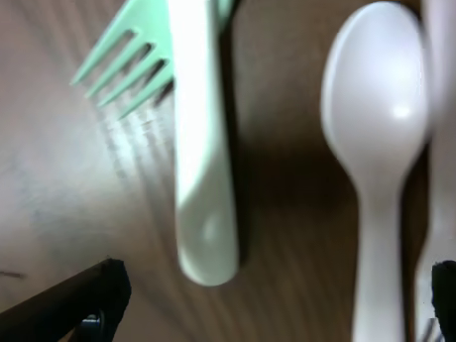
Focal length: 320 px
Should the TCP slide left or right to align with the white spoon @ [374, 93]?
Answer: right
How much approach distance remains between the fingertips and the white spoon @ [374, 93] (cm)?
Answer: roughly 3.0 centimeters
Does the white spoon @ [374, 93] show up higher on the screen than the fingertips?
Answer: yes
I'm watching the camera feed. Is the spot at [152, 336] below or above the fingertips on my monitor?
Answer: below
